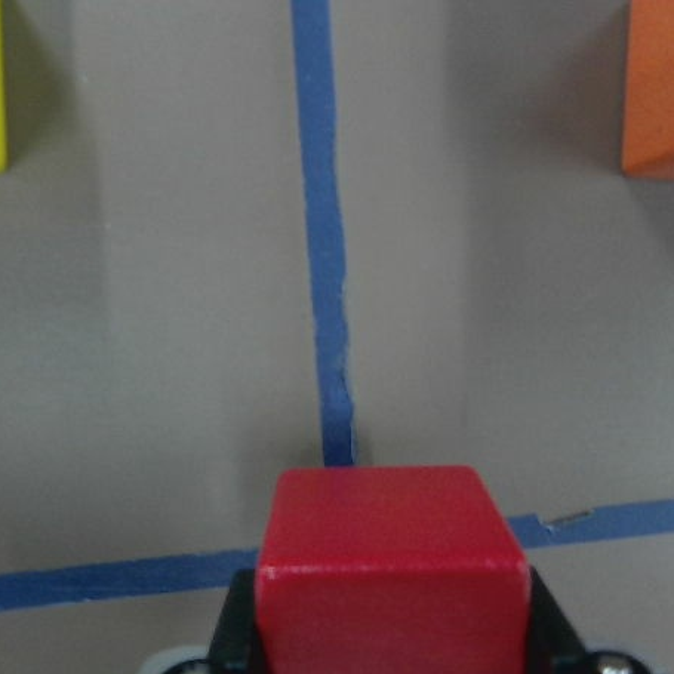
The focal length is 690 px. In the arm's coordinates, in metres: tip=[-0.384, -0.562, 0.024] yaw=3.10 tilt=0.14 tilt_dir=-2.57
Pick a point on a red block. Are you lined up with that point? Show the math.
Red block: pixel (391, 584)
Where the gripper would land: (381, 604)
Error right in the picture ≈ -0.004 m
Error up in the picture ≈ 0.017 m
Picture right, in the arm's axes = (cos(yaw), sin(yaw)) = (cos(3.10), sin(3.10)) = (-0.999, 0.042)
Picture up, in the arm's axes = (-sin(yaw), cos(yaw)) = (-0.042, -0.999)
Move = error right * picture right + error up * picture up = -0.004 * (-0.999, 0.042) + 0.017 * (-0.042, -0.999) = (0.003, -0.017) m
Goal = tip + move = (-0.384, -0.562) + (0.003, -0.017) = (-0.381, -0.579) m
Distance to move = sqrt(0.003^2 + (-0.017)^2) = 0.017 m
Lined up (within 0.02 m)? 0.017 < 0.02, so yes
